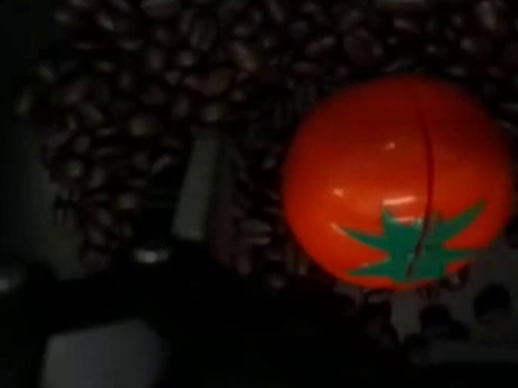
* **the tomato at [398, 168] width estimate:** 6.0 centimetres
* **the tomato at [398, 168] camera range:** 20.0 centimetres
